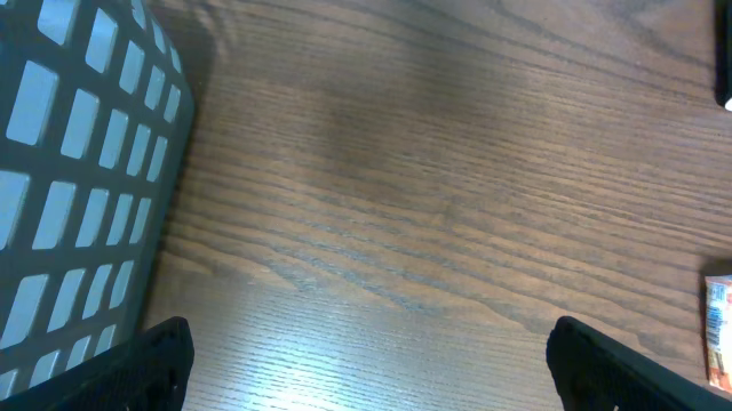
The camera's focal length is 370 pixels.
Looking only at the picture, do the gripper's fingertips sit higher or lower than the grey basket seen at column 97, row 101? Lower
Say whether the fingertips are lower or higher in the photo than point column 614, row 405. Higher
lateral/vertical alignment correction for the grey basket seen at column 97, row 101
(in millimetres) Left: 109 mm, up: 45 mm
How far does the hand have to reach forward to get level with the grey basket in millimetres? 82 mm
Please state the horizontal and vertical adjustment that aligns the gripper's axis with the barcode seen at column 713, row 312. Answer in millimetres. Right: 239 mm, down: 107 mm
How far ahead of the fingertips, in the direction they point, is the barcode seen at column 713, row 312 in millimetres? 127 mm
